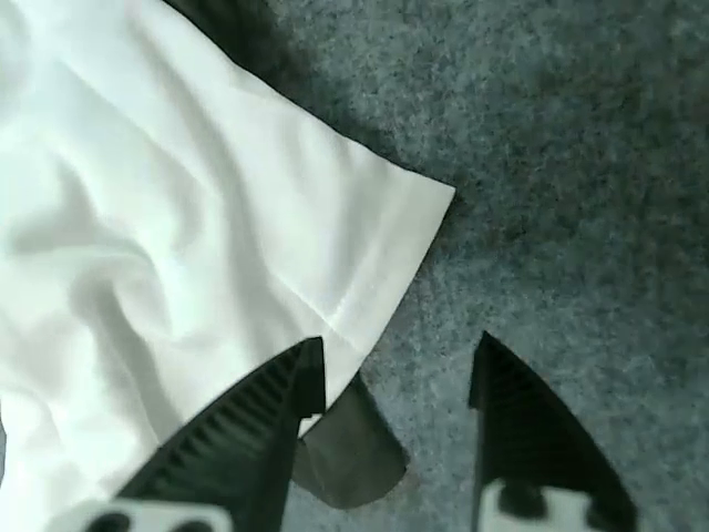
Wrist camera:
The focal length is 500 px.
| the spot at (x=648, y=99) z distance from camera | 15.5 cm |
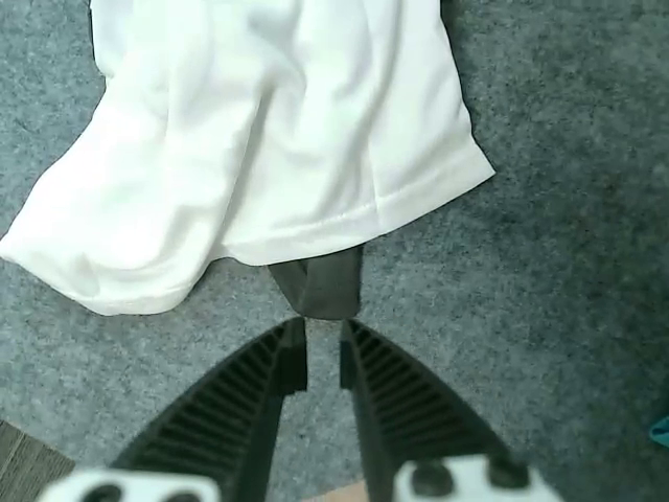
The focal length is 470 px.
| the dark cloth at (x=319, y=288) z distance from camera | 24.2 cm |
